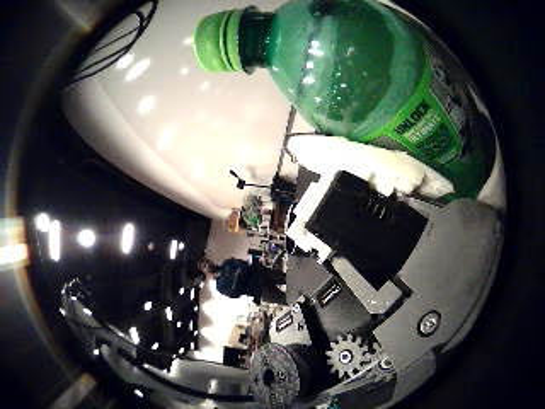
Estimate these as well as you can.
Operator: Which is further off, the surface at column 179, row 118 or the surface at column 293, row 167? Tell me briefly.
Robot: It's the surface at column 293, row 167.
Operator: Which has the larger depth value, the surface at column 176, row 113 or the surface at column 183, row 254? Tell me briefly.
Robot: I think the surface at column 183, row 254.
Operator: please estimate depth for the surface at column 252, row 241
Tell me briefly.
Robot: 653.4 centimeters.
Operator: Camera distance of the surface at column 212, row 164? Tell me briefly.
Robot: The surface at column 212, row 164 sits about 125.3 centimeters away.
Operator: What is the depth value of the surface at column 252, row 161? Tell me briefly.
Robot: Its depth is about 109.8 centimeters.
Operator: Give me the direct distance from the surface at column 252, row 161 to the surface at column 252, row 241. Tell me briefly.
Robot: It's about 600.3 centimeters.
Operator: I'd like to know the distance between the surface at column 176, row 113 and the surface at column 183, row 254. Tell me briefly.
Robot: Looks like 609.5 centimeters.
